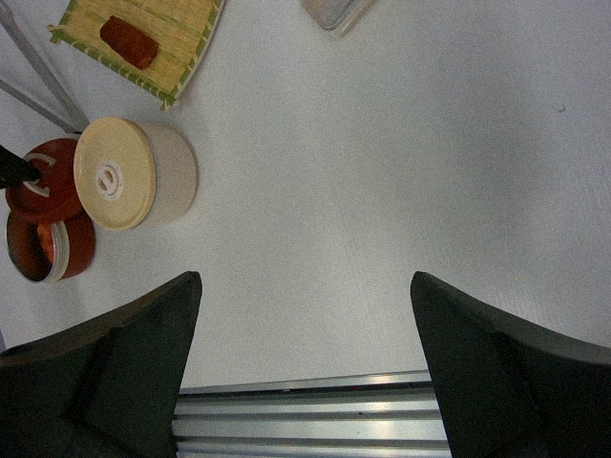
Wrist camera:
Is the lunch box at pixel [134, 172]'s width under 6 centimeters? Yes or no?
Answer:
no
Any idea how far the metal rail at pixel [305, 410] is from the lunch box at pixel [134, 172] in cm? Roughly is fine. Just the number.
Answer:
30
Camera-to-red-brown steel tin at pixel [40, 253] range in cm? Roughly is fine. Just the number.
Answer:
50
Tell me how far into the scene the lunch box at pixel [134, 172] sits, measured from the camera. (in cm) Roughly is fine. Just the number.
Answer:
36
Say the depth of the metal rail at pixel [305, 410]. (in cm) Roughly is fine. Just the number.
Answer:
40
